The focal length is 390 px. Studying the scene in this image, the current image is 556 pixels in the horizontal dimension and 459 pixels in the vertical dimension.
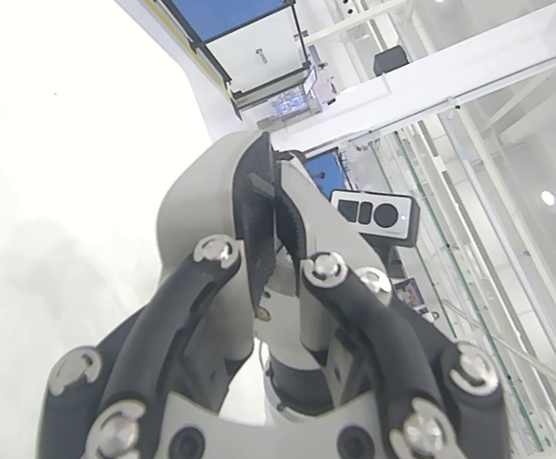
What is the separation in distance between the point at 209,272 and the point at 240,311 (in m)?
0.015

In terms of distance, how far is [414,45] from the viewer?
4.477 meters

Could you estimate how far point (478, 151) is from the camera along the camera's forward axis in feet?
14.709

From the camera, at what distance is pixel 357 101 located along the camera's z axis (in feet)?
10.865

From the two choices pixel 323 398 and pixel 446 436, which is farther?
pixel 323 398

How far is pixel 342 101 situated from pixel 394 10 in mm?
1978

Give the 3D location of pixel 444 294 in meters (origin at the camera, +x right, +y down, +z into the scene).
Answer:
(2.071, 0.734, 5.290)

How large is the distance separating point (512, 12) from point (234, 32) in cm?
260.2

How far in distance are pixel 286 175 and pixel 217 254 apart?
0.147 ft

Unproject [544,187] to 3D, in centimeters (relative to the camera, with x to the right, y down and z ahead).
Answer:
(275.2, -48.3, 416.0)

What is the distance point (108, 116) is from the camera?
1.230ft

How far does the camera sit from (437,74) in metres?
3.010

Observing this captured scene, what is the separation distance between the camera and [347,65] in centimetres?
451.0

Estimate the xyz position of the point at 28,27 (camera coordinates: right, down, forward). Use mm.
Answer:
(-200, -162, 285)

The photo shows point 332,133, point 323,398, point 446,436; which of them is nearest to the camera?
point 446,436

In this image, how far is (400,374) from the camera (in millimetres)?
74

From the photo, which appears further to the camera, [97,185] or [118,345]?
[97,185]

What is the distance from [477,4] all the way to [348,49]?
1.409 m

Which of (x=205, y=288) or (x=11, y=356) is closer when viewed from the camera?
(x=205, y=288)

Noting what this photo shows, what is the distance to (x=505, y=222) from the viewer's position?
4.796 meters

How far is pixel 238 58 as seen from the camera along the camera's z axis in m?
2.873

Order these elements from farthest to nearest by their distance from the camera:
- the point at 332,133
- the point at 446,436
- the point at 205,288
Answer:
1. the point at 332,133
2. the point at 205,288
3. the point at 446,436

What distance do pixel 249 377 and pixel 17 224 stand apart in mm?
348
